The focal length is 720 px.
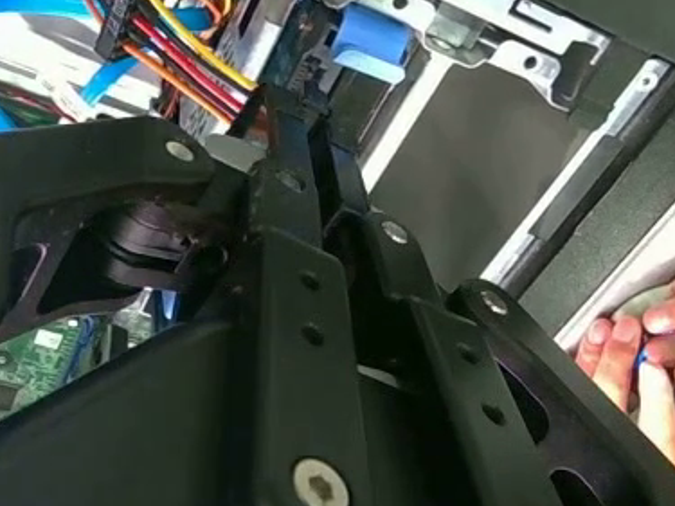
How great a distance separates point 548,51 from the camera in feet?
0.55

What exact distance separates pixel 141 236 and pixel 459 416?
5.4cm

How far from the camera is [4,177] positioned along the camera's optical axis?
3.17 inches

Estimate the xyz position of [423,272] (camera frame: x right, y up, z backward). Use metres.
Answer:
(0.014, -0.003, -0.122)

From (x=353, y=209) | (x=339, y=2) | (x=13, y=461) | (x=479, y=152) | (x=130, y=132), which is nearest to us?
(x=13, y=461)

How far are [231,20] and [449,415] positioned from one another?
0.16 metres

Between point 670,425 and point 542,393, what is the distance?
377 millimetres

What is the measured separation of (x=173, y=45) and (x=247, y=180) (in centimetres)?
6.0

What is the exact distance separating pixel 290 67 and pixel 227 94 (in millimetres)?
17

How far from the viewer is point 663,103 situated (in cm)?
16.8

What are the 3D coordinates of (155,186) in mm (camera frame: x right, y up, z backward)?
(-25, 9, -98)

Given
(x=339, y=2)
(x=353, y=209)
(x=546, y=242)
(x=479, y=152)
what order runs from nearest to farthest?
1. (x=353, y=209)
2. (x=339, y=2)
3. (x=546, y=242)
4. (x=479, y=152)

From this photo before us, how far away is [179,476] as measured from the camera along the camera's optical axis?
0.07m

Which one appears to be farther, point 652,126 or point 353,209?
point 652,126

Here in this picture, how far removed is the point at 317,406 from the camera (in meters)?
0.07

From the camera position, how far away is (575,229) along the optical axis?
183 mm

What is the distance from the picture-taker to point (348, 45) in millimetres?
158

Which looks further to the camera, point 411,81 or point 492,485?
point 411,81

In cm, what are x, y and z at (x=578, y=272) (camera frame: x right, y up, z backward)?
(6.0, -0.4, -19.1)

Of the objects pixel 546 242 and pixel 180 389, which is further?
pixel 546 242

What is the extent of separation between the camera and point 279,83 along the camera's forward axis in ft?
0.56

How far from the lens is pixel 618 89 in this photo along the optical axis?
0.16 metres

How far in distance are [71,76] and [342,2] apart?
20.1 centimetres
